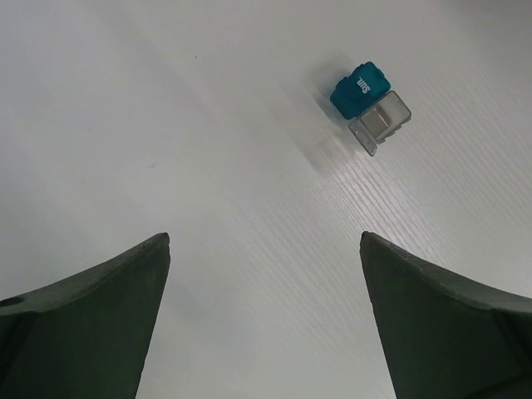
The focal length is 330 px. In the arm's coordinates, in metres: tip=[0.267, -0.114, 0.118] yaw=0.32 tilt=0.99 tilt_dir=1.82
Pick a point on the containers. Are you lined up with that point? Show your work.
Containers: at (370, 104)
Spot straight below the gripper: (253, 238)
Offset right in the image ≈ 0.091 m
Offset up in the image ≈ 0.104 m
Image right, in the arm's axes = (cos(yaw), sin(yaw)) = (cos(0.32), sin(0.32)) = (0.949, 0.315)
Image up, in the arm's axes = (-sin(yaw), cos(yaw)) = (-0.315, 0.949)
Move = offset right · image right + offset up · image up = 0.091 · (0.949, 0.315) + 0.104 · (-0.315, 0.949) = (0.054, 0.127) m
Goal = tip + move = (0.267, -0.114) + (0.054, 0.127) = (0.321, 0.013) m
Distance to move = √(0.054² + 0.127²) = 0.138 m
Lined up (within 0.02 m)? 0.138 ≥ 0.02, so no
